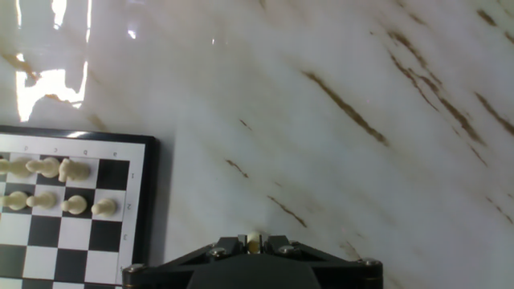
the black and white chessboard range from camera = 266 mm
